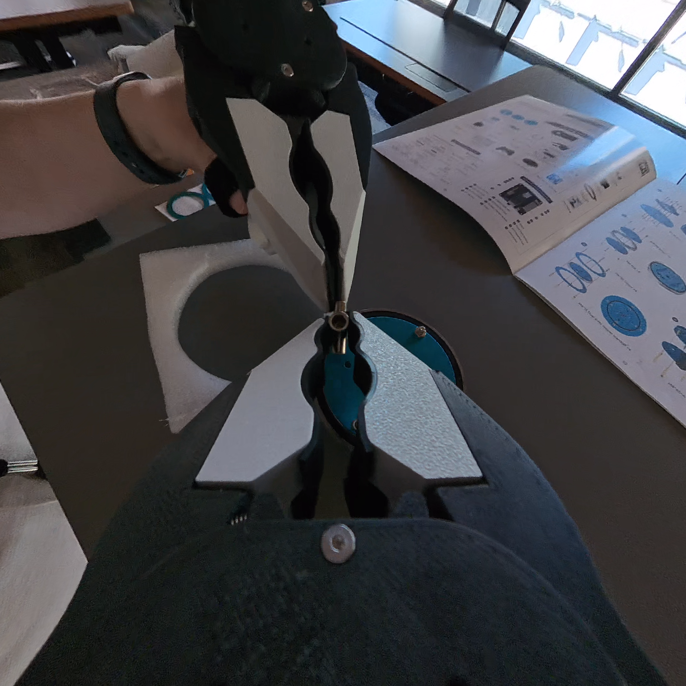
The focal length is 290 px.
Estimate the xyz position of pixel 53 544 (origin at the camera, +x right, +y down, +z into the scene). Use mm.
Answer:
(-162, 113, 162)

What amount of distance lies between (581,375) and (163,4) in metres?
4.91

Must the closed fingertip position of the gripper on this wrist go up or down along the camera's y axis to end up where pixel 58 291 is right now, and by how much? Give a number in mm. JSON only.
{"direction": "up", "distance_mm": 22}

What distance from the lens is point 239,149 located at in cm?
12.5

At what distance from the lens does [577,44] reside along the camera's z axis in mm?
2356

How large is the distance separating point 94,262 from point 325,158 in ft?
0.62

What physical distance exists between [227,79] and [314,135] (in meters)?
0.04

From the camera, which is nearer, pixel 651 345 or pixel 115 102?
pixel 115 102

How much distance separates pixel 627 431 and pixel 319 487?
0.21 meters

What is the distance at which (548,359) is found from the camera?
0.22m

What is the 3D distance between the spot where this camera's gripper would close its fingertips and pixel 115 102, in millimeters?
205

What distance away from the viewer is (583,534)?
0.547 feet

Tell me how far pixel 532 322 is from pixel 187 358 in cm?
25.4

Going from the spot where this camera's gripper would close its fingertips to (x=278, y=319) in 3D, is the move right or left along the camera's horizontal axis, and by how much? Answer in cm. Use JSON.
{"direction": "left", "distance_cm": 4.5}

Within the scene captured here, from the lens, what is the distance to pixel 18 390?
0.552 feet

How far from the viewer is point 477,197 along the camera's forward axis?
0.894ft

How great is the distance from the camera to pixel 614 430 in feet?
0.65

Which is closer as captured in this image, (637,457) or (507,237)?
(637,457)

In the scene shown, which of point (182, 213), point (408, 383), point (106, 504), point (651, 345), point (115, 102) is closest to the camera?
point (408, 383)

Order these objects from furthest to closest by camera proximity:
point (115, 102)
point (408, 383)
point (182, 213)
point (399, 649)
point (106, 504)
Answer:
point (182, 213) → point (115, 102) → point (106, 504) → point (408, 383) → point (399, 649)

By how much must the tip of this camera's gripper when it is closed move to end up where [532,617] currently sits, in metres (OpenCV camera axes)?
(0.029, 0.053, -0.111)

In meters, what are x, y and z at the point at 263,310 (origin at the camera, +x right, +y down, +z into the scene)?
(-0.057, -0.024, 0.209)

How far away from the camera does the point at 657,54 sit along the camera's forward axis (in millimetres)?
2110

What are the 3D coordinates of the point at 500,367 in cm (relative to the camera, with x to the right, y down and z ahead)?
(11.5, 1.8, 21.0)

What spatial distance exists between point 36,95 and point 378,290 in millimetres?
1590

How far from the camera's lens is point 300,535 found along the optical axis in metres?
0.05
